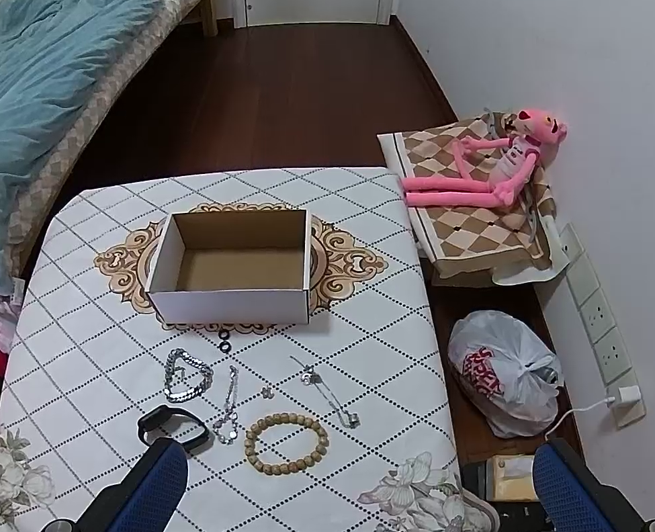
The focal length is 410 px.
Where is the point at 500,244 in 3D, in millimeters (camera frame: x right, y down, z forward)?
(379, -56, 862)

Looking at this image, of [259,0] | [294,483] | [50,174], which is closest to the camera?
[294,483]

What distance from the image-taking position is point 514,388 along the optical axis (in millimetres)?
715

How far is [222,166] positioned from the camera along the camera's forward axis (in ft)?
4.503

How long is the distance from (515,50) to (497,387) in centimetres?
89.1

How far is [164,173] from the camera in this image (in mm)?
1358

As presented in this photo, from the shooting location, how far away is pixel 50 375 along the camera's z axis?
0.434 meters

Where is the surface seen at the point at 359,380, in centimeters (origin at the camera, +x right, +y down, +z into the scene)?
(3.5, 12.5, 44.2)

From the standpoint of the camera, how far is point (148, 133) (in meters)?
1.520

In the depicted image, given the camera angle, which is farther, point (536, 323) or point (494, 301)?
point (494, 301)

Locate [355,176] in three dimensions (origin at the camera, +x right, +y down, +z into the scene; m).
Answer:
(0.043, -0.142, 0.649)

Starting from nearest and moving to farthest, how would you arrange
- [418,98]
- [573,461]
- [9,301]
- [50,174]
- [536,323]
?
[573,461], [9,301], [50,174], [536,323], [418,98]

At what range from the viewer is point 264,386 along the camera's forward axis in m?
0.437

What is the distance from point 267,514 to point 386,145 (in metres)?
0.946

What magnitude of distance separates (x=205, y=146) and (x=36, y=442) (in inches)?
49.24

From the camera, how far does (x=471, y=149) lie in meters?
0.988

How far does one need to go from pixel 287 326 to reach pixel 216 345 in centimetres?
8.6

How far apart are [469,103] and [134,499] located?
4.907ft

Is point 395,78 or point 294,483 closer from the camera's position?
point 294,483

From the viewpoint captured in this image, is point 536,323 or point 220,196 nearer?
point 220,196

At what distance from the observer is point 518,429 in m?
0.772

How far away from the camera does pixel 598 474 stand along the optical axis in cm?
63.6

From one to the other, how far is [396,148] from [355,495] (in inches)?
35.02
